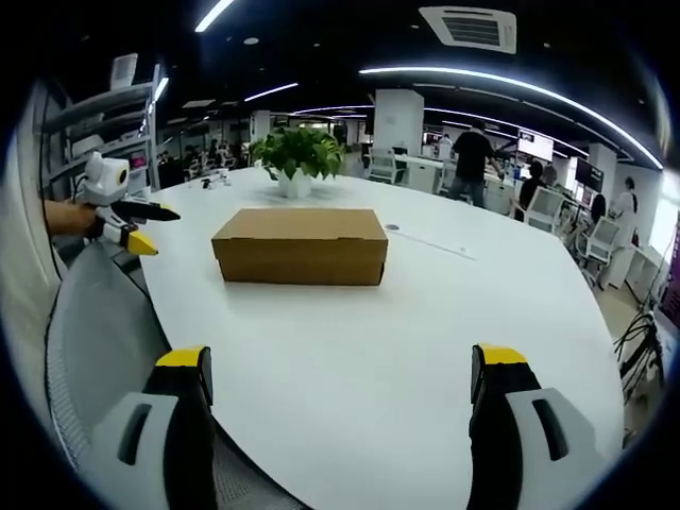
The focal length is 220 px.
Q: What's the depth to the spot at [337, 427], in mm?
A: 174 millimeters.
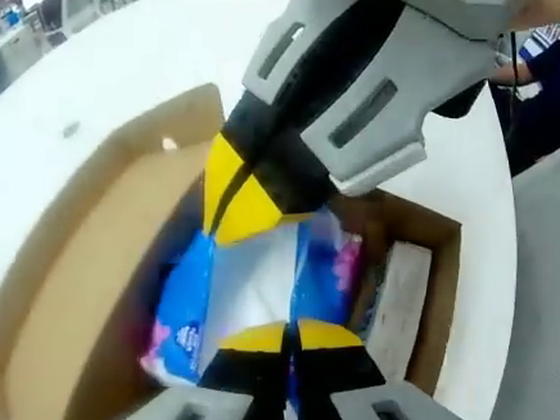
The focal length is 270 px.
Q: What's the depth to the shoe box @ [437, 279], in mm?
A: 139 millimeters.
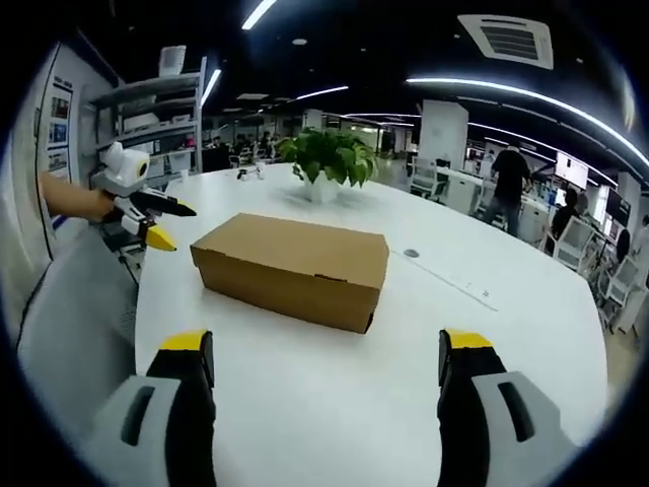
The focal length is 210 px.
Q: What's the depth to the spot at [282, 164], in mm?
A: 1822 millimeters.
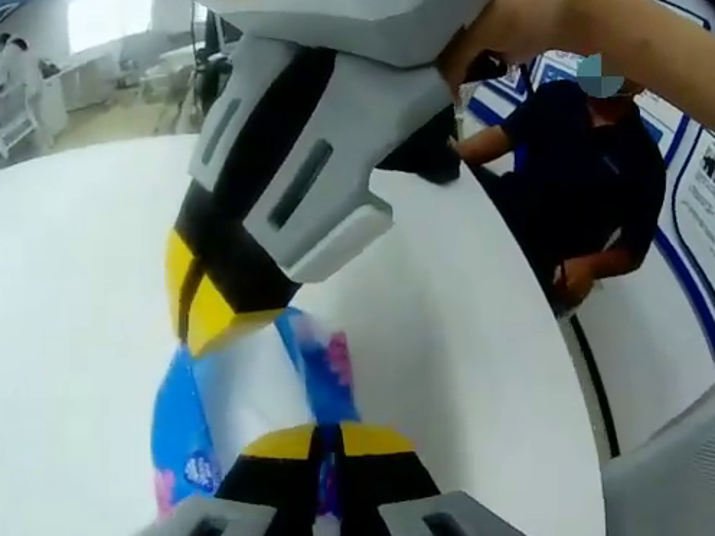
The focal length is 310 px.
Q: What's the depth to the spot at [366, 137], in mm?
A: 65 millimeters.
